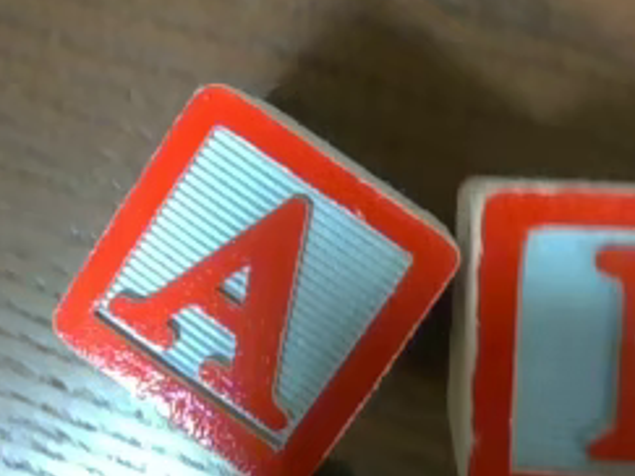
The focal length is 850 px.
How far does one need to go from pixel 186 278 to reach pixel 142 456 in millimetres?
44

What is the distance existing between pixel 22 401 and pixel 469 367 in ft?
0.21

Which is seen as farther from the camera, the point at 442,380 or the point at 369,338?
the point at 442,380

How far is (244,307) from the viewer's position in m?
0.08

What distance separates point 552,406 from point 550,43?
0.05m

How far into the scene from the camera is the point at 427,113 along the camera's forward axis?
0.350 ft

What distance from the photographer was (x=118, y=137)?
11.1 cm

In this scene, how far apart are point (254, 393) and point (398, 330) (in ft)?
0.05

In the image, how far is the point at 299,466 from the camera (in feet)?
0.27

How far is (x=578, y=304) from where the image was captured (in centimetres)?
7.7

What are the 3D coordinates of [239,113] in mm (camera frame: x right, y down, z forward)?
(-7, -12, 79)

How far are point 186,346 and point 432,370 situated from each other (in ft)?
0.13

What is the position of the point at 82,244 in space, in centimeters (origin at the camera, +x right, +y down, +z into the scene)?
(-3.1, 0.1, 11.2)

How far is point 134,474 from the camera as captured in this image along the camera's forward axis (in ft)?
0.38

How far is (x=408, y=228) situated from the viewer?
0.08m

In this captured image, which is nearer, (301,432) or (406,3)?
(301,432)

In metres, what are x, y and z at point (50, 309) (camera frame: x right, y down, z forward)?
(-0.036, 0.010, 0.114)

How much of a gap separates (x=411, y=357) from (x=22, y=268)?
0.05m

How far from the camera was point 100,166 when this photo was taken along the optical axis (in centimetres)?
11.1

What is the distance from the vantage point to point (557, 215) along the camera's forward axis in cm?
7.7
